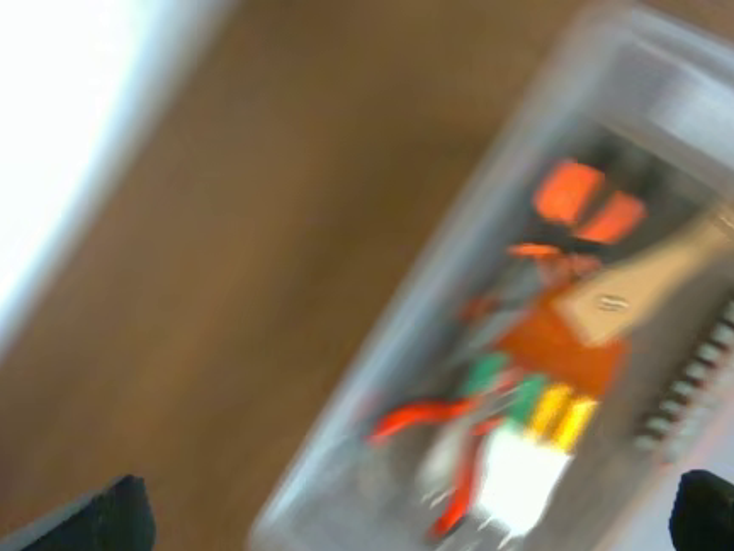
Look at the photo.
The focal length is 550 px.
How far away is the container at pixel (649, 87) from the hand's fingertips (mm)?
279 mm

